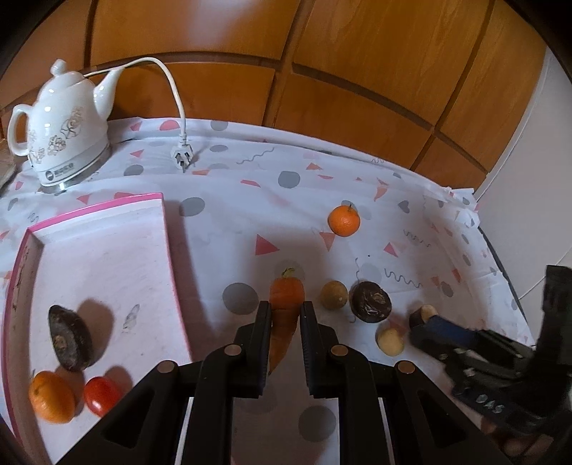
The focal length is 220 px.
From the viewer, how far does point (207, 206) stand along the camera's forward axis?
0.232 meters

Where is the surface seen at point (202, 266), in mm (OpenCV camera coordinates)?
(-73, 16, 186)

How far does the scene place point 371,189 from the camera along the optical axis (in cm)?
33.3

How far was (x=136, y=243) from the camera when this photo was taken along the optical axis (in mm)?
178

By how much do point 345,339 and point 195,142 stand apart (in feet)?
1.195

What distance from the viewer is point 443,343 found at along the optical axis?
0.401ft

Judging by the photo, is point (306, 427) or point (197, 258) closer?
point (306, 427)

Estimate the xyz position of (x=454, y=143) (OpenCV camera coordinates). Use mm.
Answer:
(466, -288, 411)

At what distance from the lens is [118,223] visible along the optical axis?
0.180m

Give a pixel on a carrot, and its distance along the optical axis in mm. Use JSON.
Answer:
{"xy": [286, 304], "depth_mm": 130}

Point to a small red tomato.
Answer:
[102,396]

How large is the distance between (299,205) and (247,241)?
9.7 centimetres

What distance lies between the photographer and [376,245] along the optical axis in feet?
0.938

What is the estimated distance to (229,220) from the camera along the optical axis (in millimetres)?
229

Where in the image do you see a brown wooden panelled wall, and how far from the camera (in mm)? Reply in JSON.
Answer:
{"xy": [358, 72], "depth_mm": 289}

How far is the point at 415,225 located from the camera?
1.170 feet

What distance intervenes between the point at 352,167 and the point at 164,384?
1.434 ft

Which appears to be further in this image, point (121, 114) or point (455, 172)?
point (455, 172)

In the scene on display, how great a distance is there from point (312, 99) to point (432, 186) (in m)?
0.419

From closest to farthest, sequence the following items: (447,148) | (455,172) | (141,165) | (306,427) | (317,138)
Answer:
1. (306,427)
2. (141,165)
3. (317,138)
4. (447,148)
5. (455,172)
